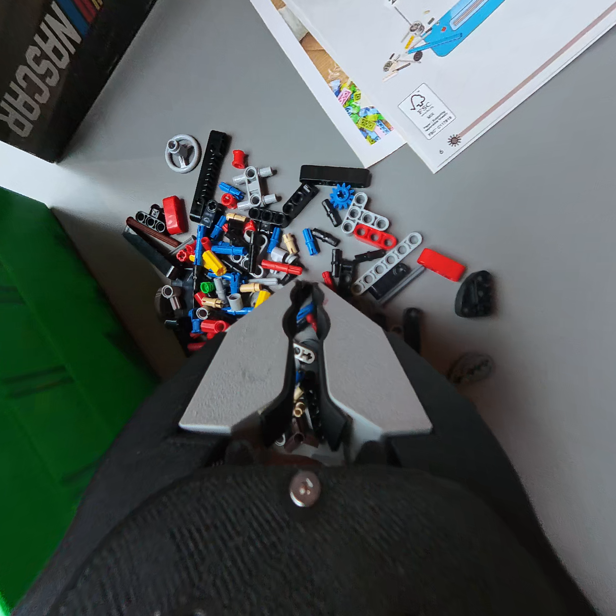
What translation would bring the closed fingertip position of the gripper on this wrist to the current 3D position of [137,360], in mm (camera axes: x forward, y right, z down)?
(16, -111, 49)

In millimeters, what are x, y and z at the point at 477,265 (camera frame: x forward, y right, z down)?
(139, 91, -23)

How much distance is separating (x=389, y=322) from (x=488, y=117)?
118mm

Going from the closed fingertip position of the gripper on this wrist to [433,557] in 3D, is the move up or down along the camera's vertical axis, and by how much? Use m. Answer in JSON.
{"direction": "down", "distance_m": 0.055}

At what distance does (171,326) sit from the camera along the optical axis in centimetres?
15.0

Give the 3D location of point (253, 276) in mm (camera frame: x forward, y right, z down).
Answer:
(158, -33, -19)

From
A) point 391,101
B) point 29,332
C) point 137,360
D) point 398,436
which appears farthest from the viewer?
point 137,360

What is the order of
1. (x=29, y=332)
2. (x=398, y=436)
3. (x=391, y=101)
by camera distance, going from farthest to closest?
(x=391, y=101) > (x=29, y=332) > (x=398, y=436)

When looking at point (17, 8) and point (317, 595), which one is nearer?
point (317, 595)

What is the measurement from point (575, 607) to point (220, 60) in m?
0.251

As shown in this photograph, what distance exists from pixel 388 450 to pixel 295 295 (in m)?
0.075

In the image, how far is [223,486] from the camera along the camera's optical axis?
5.0 cm

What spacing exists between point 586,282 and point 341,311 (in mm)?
129

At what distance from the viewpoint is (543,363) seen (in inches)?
5.32

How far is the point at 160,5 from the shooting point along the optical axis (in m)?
0.165

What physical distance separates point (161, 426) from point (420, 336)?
0.129 meters

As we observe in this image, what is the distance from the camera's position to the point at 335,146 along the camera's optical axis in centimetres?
14.9

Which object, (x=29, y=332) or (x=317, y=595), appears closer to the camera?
(x=317, y=595)

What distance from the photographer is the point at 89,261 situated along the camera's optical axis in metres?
0.183

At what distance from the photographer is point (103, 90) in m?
0.175

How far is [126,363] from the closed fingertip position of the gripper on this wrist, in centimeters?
12.2

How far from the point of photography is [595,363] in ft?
0.429

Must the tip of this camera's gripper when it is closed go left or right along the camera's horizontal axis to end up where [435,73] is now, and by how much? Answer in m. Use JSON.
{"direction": "right", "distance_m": 0.068}

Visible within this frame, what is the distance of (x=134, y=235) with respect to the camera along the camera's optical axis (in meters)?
0.165

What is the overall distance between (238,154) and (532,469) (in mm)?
240

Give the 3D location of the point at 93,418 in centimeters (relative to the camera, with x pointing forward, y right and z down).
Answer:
(12.2, -10.2, 5.2)

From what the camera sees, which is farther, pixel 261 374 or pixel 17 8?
pixel 17 8
